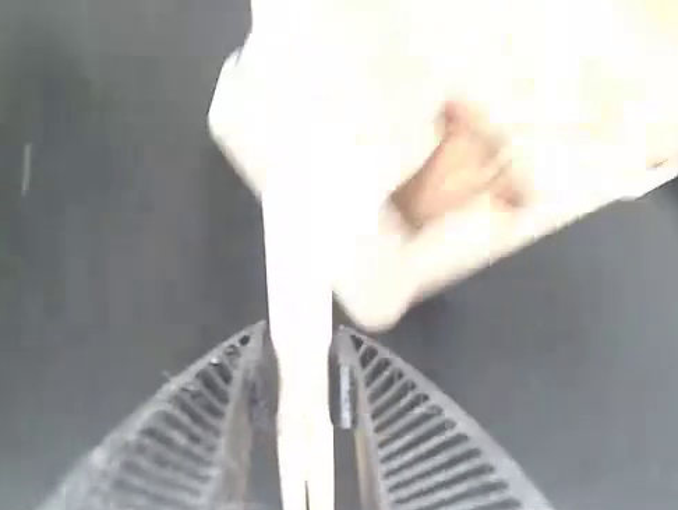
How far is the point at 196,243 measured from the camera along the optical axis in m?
0.29

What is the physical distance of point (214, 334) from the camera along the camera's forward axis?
277 millimetres

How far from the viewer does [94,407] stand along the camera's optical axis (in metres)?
0.25

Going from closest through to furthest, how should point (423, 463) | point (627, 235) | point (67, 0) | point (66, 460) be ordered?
1. point (423, 463)
2. point (66, 460)
3. point (67, 0)
4. point (627, 235)

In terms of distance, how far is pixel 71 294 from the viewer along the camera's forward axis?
259 mm

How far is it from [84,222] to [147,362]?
0.07m

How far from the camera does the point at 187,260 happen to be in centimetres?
28.3

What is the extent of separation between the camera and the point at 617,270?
405mm

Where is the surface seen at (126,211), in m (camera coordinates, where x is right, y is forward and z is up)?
(-0.093, 0.278, 0.019)

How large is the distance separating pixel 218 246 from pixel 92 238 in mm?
53

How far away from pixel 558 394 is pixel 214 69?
9.98 inches

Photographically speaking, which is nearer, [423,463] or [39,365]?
[423,463]

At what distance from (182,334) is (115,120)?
0.335 feet

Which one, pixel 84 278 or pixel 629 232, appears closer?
pixel 84 278

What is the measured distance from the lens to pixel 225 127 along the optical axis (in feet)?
1.01

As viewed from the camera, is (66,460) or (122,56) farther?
(122,56)

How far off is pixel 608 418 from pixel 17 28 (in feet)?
1.19

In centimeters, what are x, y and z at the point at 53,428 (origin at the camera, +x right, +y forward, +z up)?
(-10.7, 24.0, -6.5)

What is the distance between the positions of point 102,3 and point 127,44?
2.4 centimetres

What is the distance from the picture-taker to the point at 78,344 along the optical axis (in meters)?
0.25

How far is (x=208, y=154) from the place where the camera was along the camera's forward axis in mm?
303

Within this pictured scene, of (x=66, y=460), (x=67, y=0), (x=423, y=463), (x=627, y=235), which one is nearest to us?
(x=423, y=463)

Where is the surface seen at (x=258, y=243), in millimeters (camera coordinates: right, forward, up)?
(-38, 301, 5)
